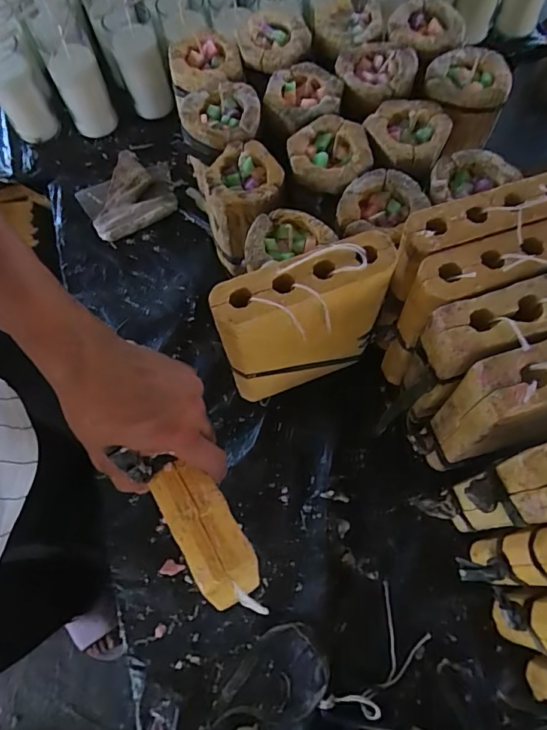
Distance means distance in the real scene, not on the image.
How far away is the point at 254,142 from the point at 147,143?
0.888 ft

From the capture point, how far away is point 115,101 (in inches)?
27.63

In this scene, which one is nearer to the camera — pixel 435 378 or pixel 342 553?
pixel 435 378

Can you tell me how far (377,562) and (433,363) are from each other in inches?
8.82

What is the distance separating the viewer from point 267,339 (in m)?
0.421

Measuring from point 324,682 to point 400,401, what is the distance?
270mm

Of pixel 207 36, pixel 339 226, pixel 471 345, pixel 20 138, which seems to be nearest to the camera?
pixel 471 345

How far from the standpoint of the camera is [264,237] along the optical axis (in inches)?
18.47

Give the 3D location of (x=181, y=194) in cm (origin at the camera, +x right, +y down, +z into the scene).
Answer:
(-13.1, -24.1, 66.6)

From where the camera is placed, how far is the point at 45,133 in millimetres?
691

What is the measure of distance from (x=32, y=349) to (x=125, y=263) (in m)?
0.347

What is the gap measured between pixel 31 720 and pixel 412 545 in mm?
1045

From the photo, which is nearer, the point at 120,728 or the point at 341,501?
the point at 341,501

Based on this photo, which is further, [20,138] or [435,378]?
[20,138]

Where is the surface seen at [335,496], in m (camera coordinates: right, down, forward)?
(0.066, 0.139, 0.509)

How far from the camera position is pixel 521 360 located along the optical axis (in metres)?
0.355

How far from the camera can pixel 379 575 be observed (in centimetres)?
49.0

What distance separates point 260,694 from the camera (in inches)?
18.02

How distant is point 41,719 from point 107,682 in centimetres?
14.5

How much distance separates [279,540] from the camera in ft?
1.650

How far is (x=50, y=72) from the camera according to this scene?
638 millimetres

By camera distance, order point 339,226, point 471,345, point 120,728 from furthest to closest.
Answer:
point 120,728, point 339,226, point 471,345

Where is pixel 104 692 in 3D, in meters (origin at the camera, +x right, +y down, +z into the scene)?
(-0.377, 0.730, 1.079)
